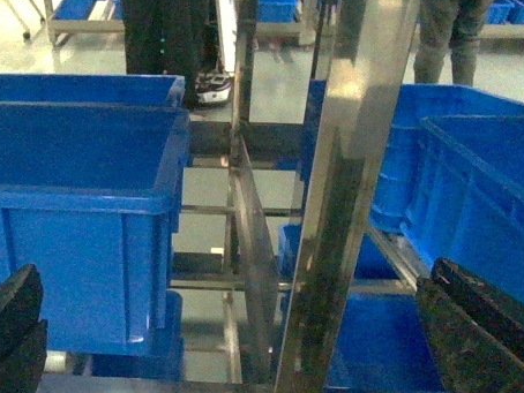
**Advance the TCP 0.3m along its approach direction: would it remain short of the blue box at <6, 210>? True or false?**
false

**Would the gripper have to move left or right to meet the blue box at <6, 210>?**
Easy: left.

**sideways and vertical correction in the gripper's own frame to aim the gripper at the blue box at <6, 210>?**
Move the gripper 0.162m to the left and 0.157m down.

